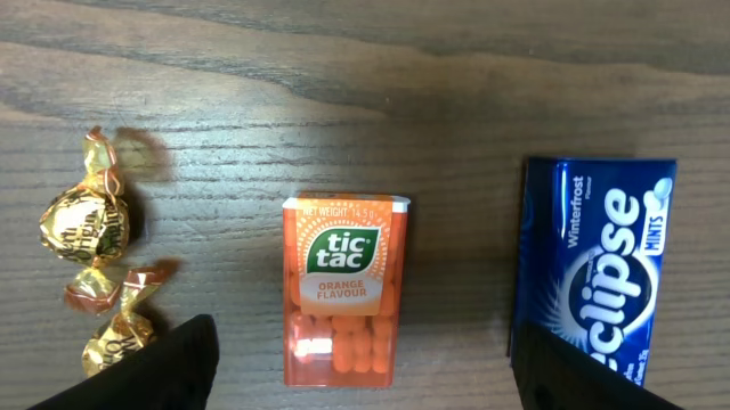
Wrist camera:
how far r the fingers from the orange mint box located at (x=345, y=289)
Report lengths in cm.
2.0 cm

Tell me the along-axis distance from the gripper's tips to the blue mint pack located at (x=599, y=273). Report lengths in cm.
2.1 cm

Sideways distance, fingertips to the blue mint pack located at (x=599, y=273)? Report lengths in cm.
6.9 cm right

